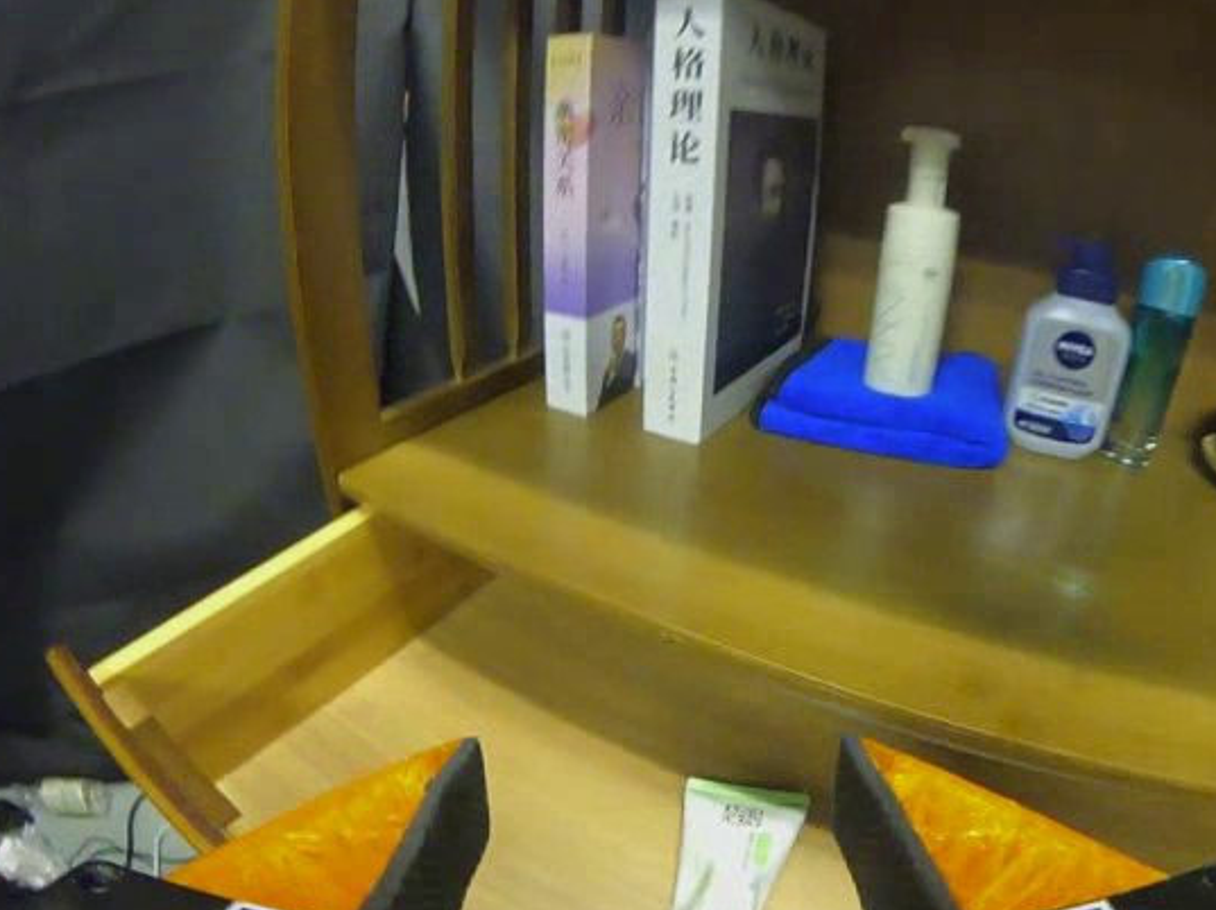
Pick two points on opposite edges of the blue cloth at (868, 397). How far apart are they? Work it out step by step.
Actual size ≈ 12.7 cm
Edges: (778, 387), (1001, 414)
Size in the image = √((1001 - 778)² + (414 - 387)²) = 225 px
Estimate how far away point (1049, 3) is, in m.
0.37
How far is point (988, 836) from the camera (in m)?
0.10
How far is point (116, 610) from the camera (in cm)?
71.6
